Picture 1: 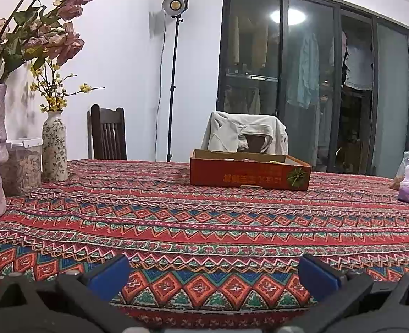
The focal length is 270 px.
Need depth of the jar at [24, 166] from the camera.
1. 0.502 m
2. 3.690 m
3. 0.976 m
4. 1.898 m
1. 0.502 m
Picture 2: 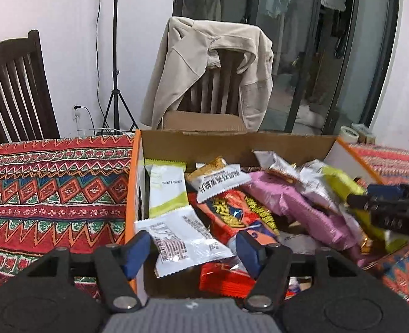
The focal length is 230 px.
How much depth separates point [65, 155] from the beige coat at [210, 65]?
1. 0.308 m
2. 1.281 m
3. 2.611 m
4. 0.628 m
4. 0.628 m
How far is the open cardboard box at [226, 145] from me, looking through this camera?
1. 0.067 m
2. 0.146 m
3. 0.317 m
3. 0.317 m
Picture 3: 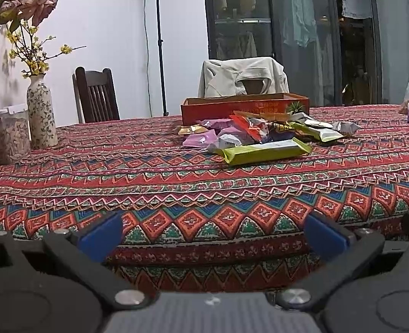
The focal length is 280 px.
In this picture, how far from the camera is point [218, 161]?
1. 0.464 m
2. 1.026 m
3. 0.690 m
1. 0.464 m
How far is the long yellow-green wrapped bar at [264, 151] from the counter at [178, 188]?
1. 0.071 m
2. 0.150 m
2. 0.150 m
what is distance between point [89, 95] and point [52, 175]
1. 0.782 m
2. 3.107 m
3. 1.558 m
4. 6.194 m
1. 0.782 m
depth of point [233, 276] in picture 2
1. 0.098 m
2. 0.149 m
2. 0.149 m
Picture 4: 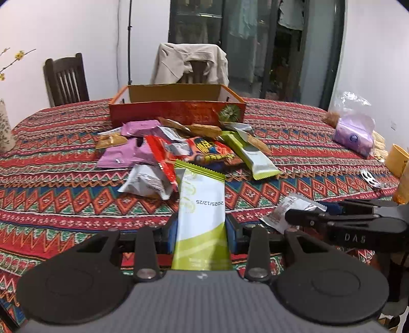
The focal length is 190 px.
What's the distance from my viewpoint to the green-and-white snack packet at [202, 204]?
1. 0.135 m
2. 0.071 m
1. 0.135 m
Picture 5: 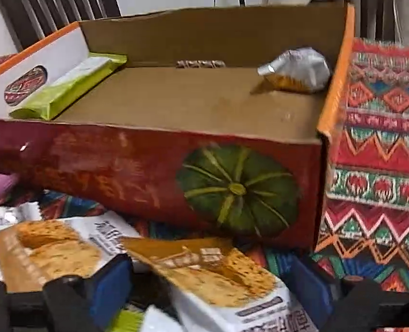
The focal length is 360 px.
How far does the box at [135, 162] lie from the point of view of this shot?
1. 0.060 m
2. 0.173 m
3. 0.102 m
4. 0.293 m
2. 0.173 m
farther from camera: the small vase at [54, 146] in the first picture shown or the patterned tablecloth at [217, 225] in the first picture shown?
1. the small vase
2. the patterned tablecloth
1. the small vase
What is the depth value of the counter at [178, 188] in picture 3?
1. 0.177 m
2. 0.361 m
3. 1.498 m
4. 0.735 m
2. 0.361 m
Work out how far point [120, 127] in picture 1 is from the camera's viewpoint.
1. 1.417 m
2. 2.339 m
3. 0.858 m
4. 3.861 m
1. 1.417 m
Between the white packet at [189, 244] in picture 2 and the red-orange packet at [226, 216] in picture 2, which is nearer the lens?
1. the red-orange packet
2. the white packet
2. the white packet
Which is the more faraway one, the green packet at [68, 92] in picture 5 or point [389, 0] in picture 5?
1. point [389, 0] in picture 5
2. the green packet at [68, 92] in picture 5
1. point [389, 0] in picture 5
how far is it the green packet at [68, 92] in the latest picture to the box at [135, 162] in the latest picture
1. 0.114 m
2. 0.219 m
2. 0.219 m
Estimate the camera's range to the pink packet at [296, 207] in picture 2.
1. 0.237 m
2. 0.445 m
1. 0.237 m
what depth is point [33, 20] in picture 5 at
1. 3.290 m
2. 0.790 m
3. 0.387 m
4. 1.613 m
2. 0.790 m
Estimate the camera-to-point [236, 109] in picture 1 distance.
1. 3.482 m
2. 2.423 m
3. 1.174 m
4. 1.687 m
2. 2.423 m
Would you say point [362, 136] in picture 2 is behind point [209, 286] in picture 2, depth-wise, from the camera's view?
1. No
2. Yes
2. Yes
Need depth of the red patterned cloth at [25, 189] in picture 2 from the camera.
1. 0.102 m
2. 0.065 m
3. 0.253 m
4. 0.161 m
3. 0.253 m
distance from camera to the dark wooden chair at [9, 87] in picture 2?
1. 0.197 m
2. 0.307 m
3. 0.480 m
3. 0.480 m
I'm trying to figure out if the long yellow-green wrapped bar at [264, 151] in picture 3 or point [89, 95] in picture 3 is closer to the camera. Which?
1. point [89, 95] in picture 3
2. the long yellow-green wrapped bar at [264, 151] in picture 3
2. the long yellow-green wrapped bar at [264, 151] in picture 3
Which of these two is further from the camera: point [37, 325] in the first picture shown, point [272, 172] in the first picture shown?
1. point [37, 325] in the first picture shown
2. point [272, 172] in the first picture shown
2. point [272, 172] in the first picture shown
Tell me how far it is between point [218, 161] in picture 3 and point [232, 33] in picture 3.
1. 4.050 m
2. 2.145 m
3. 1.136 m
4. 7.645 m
2. 2.145 m
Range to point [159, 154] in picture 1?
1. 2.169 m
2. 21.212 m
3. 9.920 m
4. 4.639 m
1. 2.169 m
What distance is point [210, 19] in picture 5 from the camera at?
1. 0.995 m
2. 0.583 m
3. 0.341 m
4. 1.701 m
3. 0.341 m
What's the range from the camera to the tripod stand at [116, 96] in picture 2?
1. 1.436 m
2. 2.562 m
1. 1.436 m
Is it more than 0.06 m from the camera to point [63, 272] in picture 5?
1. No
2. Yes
2. Yes
